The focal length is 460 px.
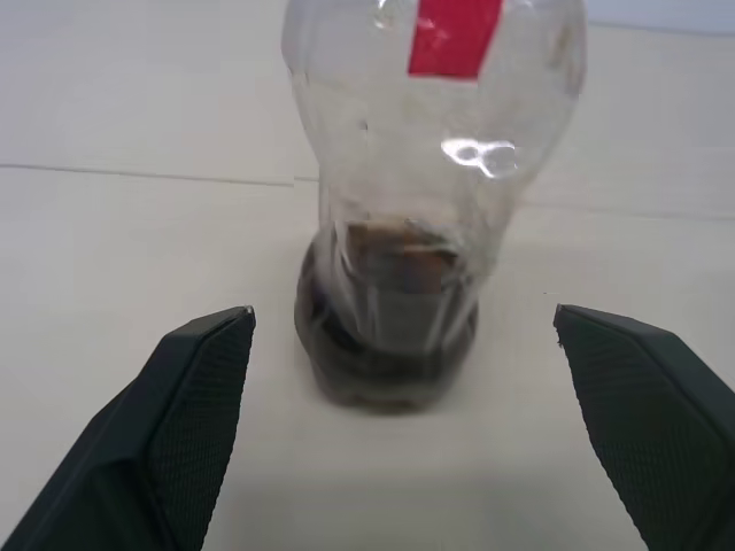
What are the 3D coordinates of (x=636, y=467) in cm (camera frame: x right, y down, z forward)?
(4.4, 3.2, 7.4)

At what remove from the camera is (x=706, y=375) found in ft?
0.22

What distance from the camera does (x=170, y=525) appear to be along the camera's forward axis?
6.2 cm

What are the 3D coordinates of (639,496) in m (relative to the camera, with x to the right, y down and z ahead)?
(0.045, 0.036, 0.073)

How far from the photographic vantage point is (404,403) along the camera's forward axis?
0.464ft

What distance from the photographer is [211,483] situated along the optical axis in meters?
0.07

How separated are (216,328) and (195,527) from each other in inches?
1.27

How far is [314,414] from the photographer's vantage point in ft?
0.43

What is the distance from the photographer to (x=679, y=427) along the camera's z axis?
2.55 inches

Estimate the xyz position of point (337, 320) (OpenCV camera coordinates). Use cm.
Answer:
(-0.8, 1.2, 12.5)

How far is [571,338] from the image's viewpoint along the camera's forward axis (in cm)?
9.6

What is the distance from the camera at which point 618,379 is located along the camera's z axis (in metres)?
0.08

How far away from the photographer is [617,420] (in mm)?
79

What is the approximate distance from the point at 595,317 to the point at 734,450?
35 mm
